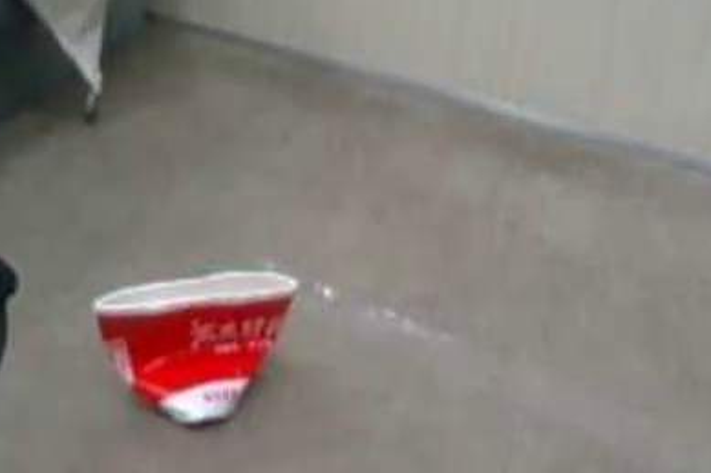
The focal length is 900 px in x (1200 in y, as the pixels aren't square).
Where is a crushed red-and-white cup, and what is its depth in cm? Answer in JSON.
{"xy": [196, 346], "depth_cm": 72.3}
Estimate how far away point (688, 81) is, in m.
1.082
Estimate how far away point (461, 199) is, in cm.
101.4
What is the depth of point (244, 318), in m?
0.724
